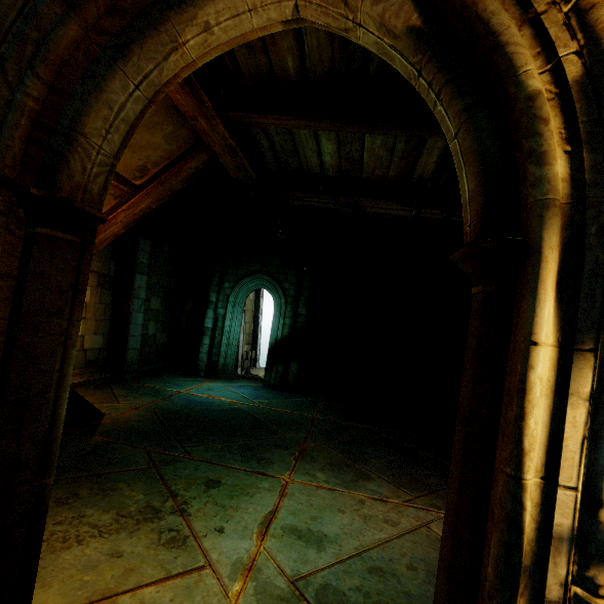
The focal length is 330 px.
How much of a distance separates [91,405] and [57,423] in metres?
6.07

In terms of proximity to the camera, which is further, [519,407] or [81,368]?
[81,368]

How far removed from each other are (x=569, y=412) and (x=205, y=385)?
11.7m

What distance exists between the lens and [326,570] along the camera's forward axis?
360cm

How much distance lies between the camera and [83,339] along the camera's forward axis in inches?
381

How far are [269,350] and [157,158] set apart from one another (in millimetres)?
9940

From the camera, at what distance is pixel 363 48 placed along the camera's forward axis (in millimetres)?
2810

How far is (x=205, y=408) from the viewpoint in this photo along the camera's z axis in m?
8.92

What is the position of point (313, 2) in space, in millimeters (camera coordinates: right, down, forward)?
(57, -1447, 1629)

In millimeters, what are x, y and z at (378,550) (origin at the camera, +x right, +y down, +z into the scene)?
(979, 3155, 4057)

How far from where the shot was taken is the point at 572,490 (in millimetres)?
1014

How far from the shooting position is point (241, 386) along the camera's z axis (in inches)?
484

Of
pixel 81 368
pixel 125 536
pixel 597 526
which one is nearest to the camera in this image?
pixel 597 526

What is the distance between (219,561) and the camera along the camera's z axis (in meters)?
3.54

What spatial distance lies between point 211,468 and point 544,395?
5719 mm

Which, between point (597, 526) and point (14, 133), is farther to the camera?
point (14, 133)

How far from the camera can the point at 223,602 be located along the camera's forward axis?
3.04 metres

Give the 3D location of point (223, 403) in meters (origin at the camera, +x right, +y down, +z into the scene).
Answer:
(-2.31, 3.00, 9.64)

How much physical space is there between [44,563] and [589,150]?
5133mm

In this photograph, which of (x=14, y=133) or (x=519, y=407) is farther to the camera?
(x=14, y=133)

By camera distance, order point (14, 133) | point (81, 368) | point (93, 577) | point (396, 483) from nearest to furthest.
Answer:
point (14, 133), point (93, 577), point (396, 483), point (81, 368)

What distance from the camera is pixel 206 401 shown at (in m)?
9.62

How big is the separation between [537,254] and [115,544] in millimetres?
4737
